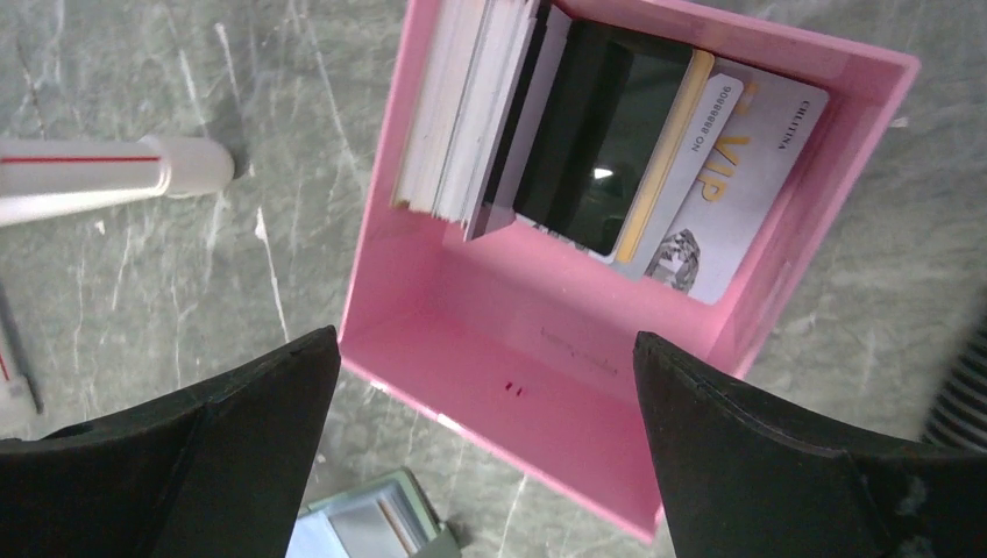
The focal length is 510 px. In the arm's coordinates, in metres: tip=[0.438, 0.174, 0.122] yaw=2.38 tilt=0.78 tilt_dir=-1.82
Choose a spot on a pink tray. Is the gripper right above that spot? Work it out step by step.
Pink tray: at (491, 322)
Spot straight below the gripper: (587, 274)
Error right in the picture ≈ -0.050 m
Error up in the picture ≈ -0.031 m
Picture right, in the arm's axes = (cos(yaw), sin(yaw)) = (cos(2.38), sin(2.38)) = (-0.724, 0.690)
Picture up, in the arm's axes = (-sin(yaw), cos(yaw)) = (-0.690, -0.724)
Move = error right × picture right + error up × picture up = -0.050 × (-0.724, 0.690) + (-0.031) × (-0.690, -0.724) = (0.058, -0.012) m
Target = tip + move = (0.438, 0.174) + (0.058, -0.012) = (0.496, 0.162) m
Length of the move = √(0.058² + (-0.012)²) = 0.059 m
Lined up (within 0.02 m)? 0.059 ≥ 0.02, so no
